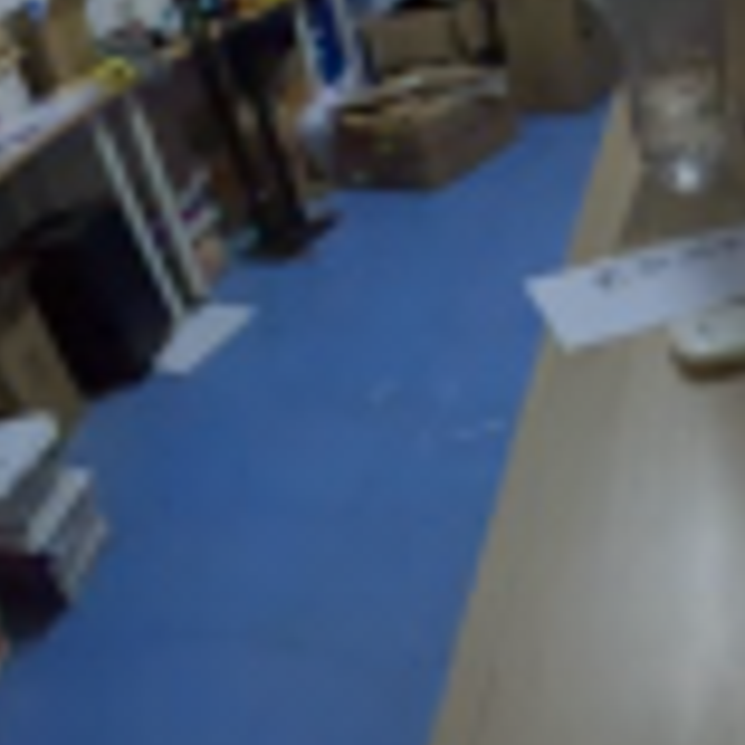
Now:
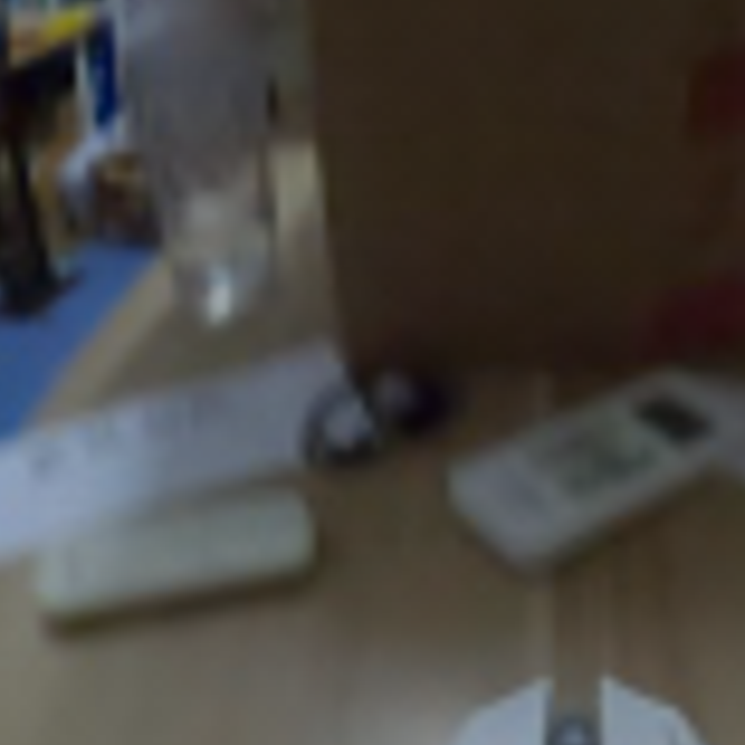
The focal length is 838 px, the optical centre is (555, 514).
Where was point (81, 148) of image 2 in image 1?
[315, 100]
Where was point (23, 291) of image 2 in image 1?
[277, 234]
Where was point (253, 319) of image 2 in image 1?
[718, 192]
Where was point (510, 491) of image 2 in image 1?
out of view
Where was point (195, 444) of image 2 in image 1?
[735, 268]
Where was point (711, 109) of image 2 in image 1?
out of view
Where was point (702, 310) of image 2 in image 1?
out of view
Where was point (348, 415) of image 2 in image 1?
out of view
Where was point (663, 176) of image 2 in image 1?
out of view
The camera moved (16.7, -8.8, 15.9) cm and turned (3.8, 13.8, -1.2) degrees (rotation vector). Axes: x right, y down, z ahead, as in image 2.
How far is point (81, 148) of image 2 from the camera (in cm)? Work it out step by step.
Match in image 1: (315, 100)
Lens distortion: too large to triangulate
Estimated depth ≈ 234.8 cm
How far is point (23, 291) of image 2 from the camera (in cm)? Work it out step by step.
Match in image 1: (277, 234)
Lens distortion: too large to triangulate
Estimated depth ≈ 203.7 cm
